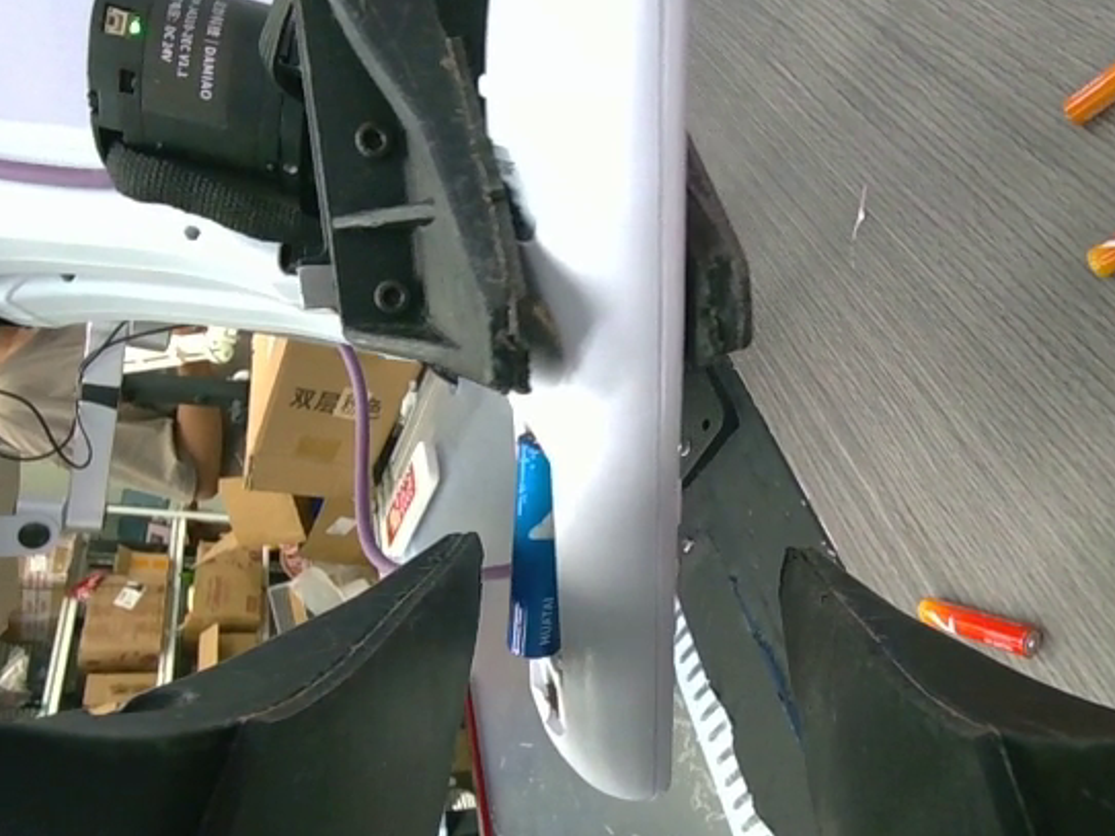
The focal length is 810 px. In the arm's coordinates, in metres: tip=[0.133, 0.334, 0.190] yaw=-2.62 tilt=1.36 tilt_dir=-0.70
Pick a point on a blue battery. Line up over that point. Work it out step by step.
Blue battery: at (532, 613)
Spot straight below the gripper: (628, 554)
Gap right in the image ≈ -0.006 m
Gap up in the image ≈ -0.011 m
Image right, in the arm's axes = (cos(yaw), sin(yaw)) = (cos(-2.62), sin(-2.62)) = (-0.867, -0.498)
Image up, in the arm's axes = (-sin(yaw), cos(yaw)) = (0.498, -0.867)
Move = gap right · image right + gap up · image up = -0.006 · (-0.867, -0.498) + (-0.011) · (0.498, -0.867) = (0.000, 0.013) m
Target = tip + move = (0.133, 0.334) + (0.000, 0.013) = (0.133, 0.347) m
Length of the move = √(0.000² + 0.013²) = 0.013 m
Lined up to begin with (within 0.02 m)? 0.013 < 0.02, so yes
